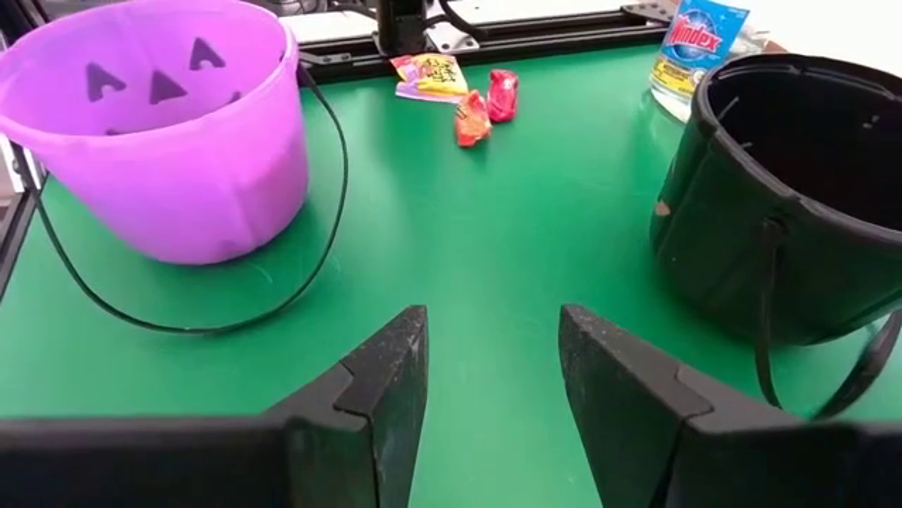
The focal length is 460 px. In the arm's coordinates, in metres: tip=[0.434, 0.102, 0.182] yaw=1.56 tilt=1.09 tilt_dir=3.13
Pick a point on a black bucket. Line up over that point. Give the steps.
Black bucket: at (778, 219)
Spot straight below the gripper: below the picture
Offset right in the picture ≈ 0.157 m
Offset up in the picture ≈ 0.107 m
Picture right, in the arm's axes = (cos(yaw), sin(yaw)) = (cos(1.56), sin(1.56)) = (0.011, 1.000)
Picture up, in the arm's axes = (-sin(yaw), cos(yaw)) = (-1.000, 0.011)
Move = offset right × picture right + offset up × picture up = 0.157 × (0.011, 1.000) + 0.107 × (-1.000, 0.011) = (-0.105, 0.158) m
Goal = tip + move = (0.434, 0.102) + (-0.105, 0.158) = (0.329, 0.260) m
Length of the move = √((-0.105)² + 0.158²) = 0.190 m
Lined up to begin with (within 0.02 m)? 0.190 ≥ 0.02, so no
